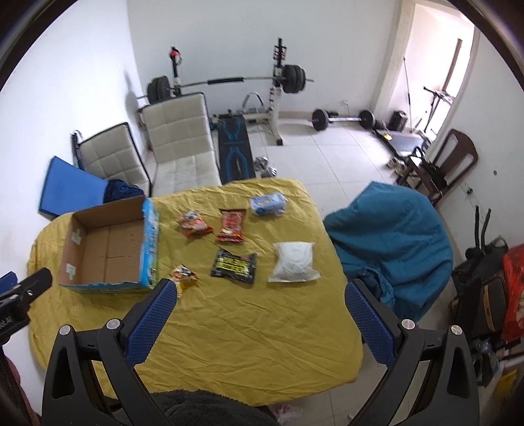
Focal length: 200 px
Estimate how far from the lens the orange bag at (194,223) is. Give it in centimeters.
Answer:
Somewhere near 54.3 cm.
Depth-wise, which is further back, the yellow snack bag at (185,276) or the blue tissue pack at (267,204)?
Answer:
I'd go with the blue tissue pack.
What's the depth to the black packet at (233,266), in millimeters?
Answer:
Looks like 509 mm.
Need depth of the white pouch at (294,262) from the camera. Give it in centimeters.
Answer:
Around 47.5 cm.
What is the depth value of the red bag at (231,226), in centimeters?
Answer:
That's 56.3 cm.
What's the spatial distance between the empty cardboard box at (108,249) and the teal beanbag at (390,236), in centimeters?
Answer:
They're about 93.9 cm apart.
